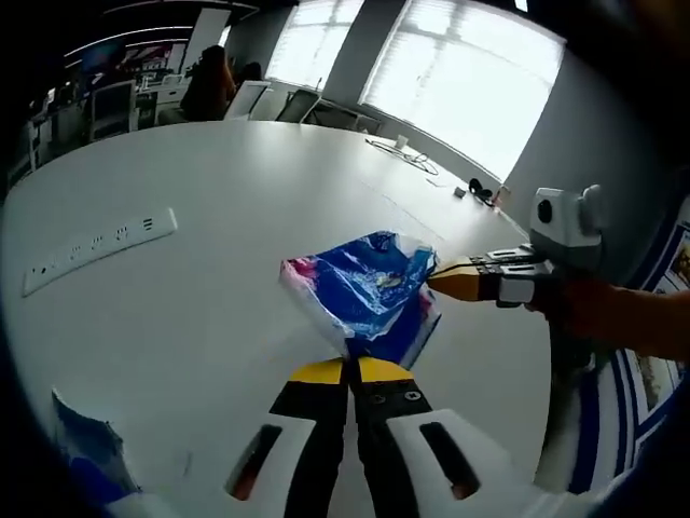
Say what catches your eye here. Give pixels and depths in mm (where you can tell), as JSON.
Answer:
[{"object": "crinkled blue plastic tissue pack", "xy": [362, 294], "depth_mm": 144}, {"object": "white power strip", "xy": [88, 244]}, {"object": "white table", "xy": [216, 194], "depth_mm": 303}]

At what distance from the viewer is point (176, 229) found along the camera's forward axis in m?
0.224

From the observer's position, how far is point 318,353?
7.54 inches

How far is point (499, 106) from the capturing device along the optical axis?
133.3cm

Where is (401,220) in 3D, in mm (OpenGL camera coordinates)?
(106, 76, -464)

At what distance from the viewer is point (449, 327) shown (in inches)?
10.90

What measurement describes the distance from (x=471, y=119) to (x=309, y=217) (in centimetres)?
205.0

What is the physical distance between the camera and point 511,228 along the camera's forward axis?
1.008 m

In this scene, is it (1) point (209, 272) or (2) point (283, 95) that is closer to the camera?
(1) point (209, 272)

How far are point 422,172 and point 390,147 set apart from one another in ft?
1.073

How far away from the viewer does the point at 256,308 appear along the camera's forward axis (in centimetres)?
20.0

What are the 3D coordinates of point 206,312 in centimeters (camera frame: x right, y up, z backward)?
(-13.2, -5.1, -17.4)

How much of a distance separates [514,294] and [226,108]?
166.6 centimetres

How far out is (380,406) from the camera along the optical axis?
7.0cm

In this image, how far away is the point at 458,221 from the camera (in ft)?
2.059

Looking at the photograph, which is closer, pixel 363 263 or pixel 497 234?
pixel 363 263

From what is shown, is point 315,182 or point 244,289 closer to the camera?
point 244,289

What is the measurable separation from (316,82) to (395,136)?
1545mm
